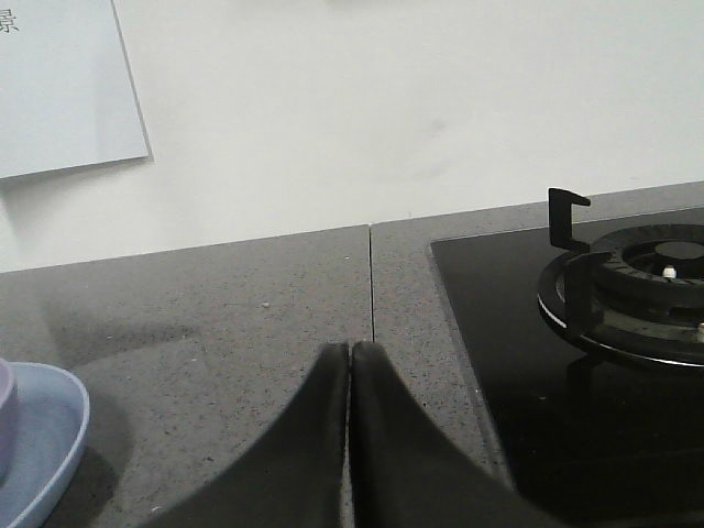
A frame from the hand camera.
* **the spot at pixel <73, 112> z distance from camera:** 600 millimeters
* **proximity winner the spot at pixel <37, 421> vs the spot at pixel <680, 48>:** The spot at pixel <37, 421>
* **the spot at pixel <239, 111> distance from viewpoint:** 614 millimeters
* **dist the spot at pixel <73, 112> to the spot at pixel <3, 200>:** 139 millimeters
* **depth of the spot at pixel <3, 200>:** 634 millimeters
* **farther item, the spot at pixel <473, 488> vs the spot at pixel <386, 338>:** The spot at pixel <386, 338>
